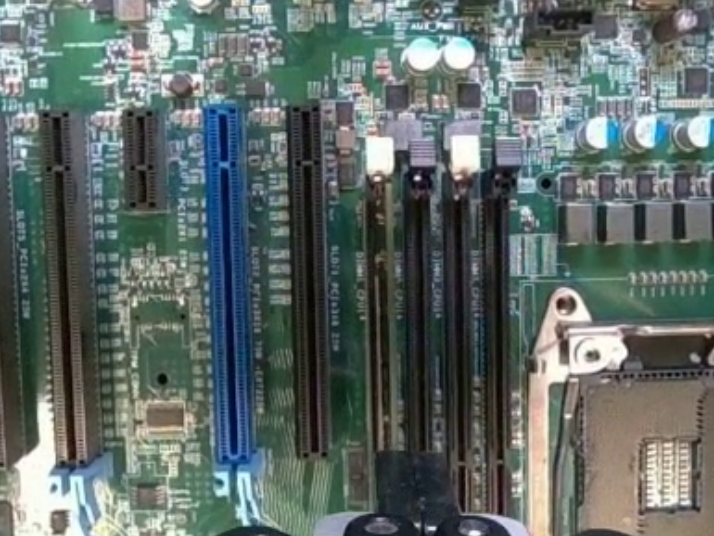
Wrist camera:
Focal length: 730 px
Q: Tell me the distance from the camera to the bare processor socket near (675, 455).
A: 7.8 in
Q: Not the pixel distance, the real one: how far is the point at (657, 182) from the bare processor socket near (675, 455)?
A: 2.9 in
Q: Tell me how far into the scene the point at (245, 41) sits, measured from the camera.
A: 7.4 in
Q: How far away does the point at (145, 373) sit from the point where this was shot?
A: 7.6 in
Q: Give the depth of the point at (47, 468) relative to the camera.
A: 7.6 in
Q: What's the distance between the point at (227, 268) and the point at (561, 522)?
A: 4.4 in
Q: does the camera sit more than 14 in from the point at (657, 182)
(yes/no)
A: no
